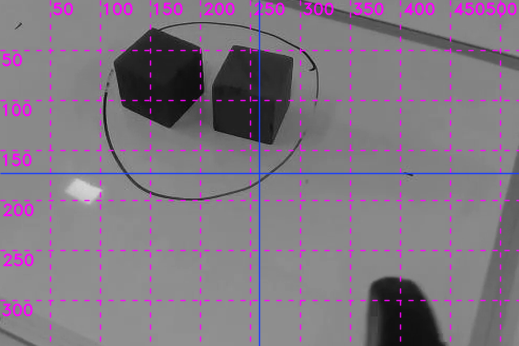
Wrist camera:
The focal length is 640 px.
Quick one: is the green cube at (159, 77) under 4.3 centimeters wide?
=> no
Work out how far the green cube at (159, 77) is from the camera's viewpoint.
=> Its depth is about 48.1 centimeters.
